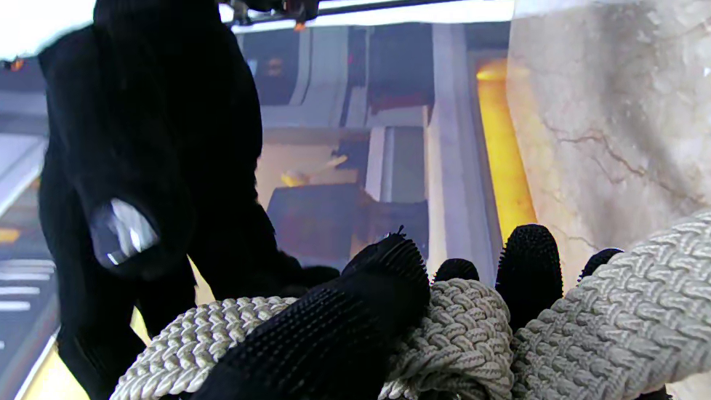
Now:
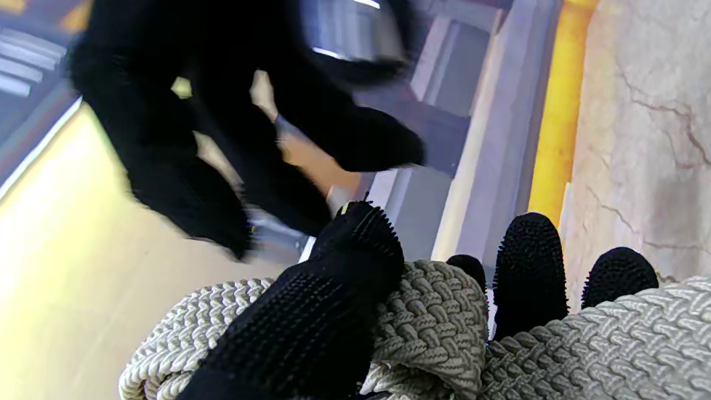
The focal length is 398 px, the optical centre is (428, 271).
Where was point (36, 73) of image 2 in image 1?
[34, 289]
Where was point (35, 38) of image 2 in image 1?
[29, 261]
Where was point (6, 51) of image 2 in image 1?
[5, 279]
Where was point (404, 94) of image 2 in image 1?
[362, 200]
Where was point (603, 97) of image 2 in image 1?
[536, 145]
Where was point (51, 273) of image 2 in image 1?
out of view
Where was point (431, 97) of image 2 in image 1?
[387, 195]
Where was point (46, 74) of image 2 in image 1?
[43, 286]
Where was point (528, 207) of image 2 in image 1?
hidden
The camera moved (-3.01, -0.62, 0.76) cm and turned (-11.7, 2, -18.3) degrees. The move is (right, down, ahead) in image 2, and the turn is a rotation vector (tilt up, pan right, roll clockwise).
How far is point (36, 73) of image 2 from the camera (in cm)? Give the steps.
Same point in image 1: (34, 289)
Lens distortion: too large to triangulate
Depth ≈ 47.0 cm
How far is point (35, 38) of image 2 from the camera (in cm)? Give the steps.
Same point in image 1: (29, 261)
Lens distortion: too large to triangulate
Depth ≈ 48.9 cm
